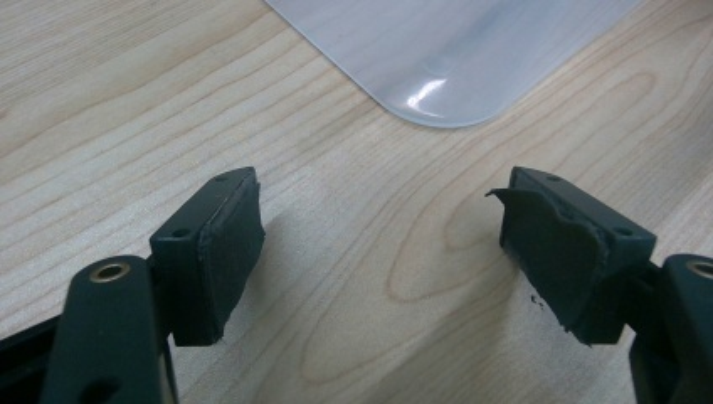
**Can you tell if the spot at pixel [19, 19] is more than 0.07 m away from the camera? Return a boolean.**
true

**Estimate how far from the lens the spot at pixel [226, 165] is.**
approx. 0.118 m

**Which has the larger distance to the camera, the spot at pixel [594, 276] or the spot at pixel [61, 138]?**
the spot at pixel [61, 138]

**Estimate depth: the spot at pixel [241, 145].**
approx. 0.121 m

